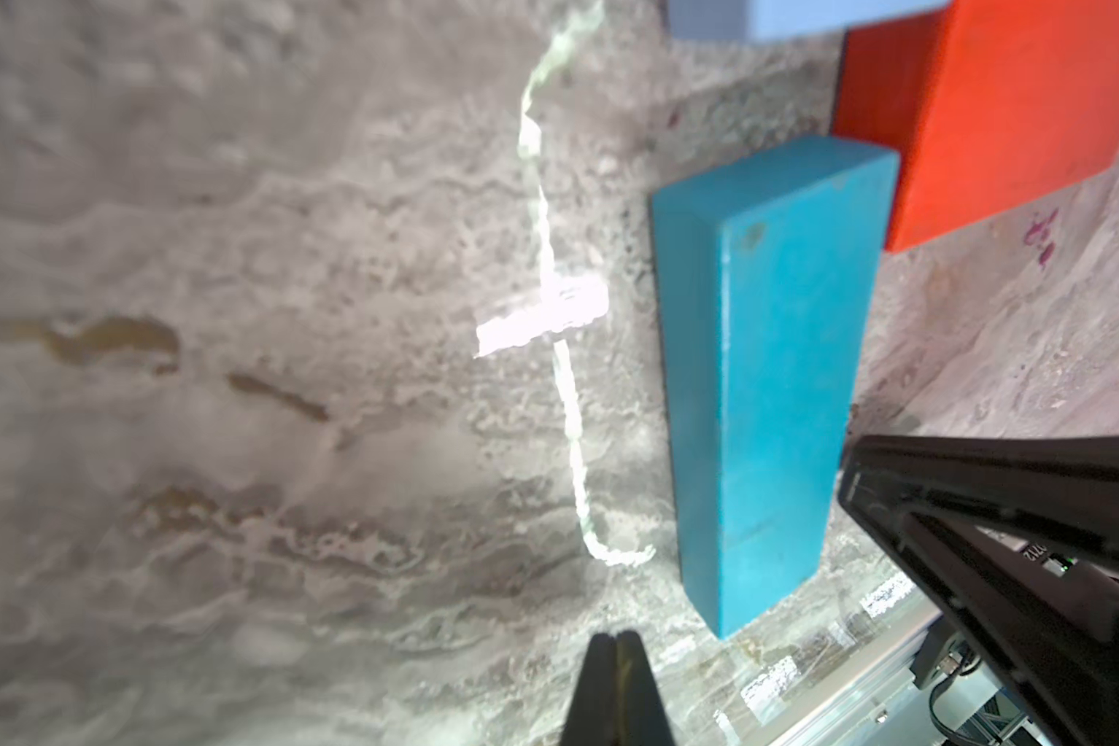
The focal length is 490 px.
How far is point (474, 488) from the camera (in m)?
0.073
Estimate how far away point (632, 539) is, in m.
0.098
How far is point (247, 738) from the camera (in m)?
0.074
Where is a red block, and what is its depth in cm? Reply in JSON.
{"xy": [1003, 87], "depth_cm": 6.5}
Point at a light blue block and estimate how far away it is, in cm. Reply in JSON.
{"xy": [769, 230], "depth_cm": 5.7}
